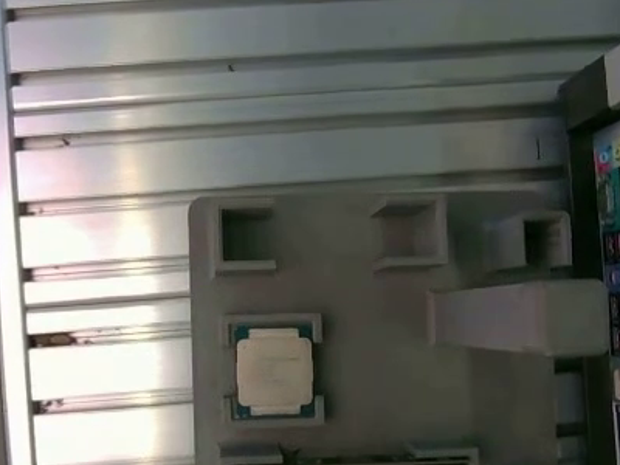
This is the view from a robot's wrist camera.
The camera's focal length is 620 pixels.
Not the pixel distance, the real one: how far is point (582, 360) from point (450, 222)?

approx. 118 mm

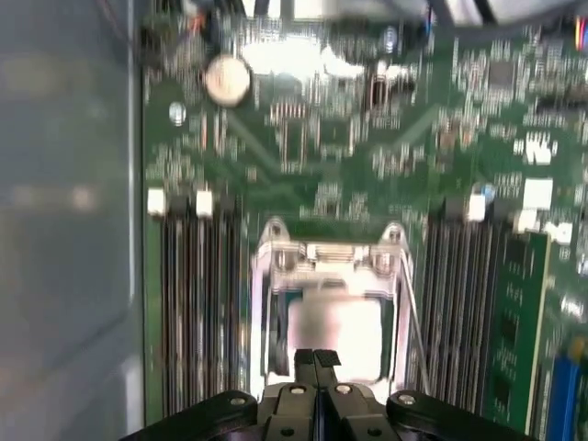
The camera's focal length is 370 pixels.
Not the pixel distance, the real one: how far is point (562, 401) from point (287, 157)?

approx. 177 mm

